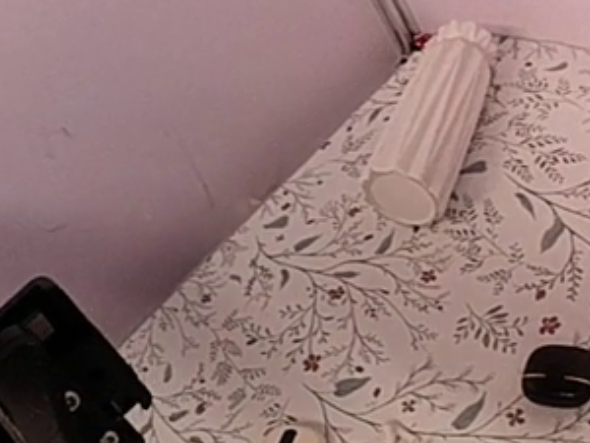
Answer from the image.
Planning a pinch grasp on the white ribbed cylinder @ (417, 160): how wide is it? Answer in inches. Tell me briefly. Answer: Probably around 3.1 inches.
